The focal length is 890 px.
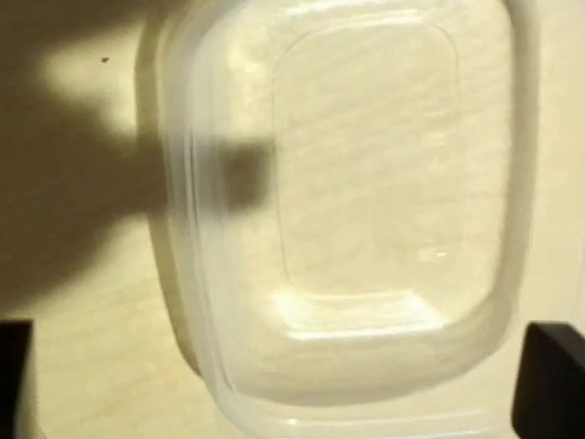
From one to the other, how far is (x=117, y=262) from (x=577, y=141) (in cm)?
19.6

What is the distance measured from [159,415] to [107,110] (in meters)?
0.163

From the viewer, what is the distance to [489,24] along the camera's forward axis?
14.31 inches

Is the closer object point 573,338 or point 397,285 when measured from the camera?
point 573,338

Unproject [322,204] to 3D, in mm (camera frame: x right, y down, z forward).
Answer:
(12, -6, 393)

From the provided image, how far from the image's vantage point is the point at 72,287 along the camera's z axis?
40.1cm

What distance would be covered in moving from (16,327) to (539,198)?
30.1 cm

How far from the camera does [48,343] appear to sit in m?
0.415

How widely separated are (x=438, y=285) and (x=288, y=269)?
0.067 m

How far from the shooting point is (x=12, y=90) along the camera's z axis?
354mm

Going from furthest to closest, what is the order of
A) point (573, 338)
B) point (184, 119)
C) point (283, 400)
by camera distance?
point (283, 400), point (184, 119), point (573, 338)

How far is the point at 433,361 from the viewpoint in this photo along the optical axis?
1.443 feet

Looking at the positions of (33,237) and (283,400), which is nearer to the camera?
(33,237)

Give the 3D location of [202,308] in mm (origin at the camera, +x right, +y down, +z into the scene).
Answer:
(-41, 41, 410)

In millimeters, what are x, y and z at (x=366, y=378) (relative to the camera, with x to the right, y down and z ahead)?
(34, 76, 440)

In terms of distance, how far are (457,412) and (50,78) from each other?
0.255 meters

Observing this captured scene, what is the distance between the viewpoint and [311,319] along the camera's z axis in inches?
16.56

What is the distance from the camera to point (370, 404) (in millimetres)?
448

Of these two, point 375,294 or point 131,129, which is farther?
point 375,294

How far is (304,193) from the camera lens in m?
0.390

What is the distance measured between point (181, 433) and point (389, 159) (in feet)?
0.569

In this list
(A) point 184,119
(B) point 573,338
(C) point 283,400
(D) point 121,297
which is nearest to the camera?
(B) point 573,338

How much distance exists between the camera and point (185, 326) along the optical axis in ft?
1.369
